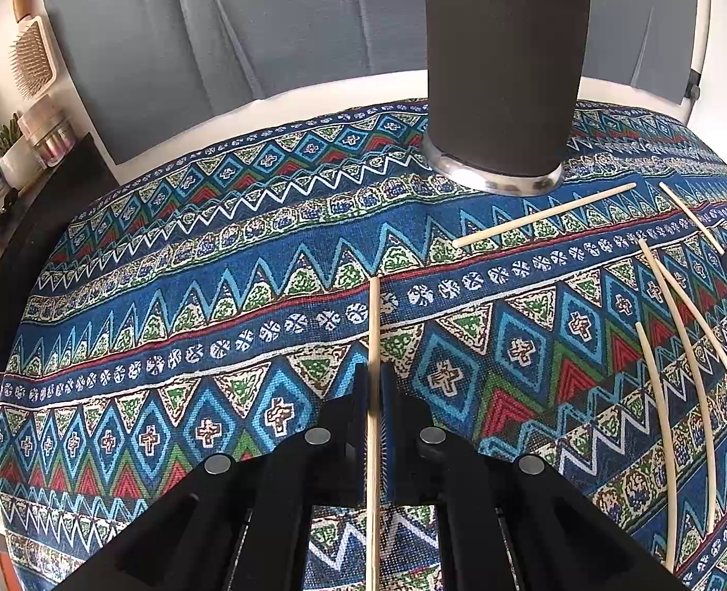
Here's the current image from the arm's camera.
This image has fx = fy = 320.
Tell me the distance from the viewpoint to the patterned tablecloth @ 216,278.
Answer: approximately 17.5 centimeters
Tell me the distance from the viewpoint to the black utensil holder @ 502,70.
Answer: approximately 13.3 centimeters
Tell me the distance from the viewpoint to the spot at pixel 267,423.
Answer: approximately 12.4 centimeters
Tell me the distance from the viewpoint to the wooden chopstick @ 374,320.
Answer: approximately 13.9 centimeters
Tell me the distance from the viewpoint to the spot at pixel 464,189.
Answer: approximately 19.7 centimeters
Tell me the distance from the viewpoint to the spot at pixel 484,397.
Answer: approximately 12.1 centimeters
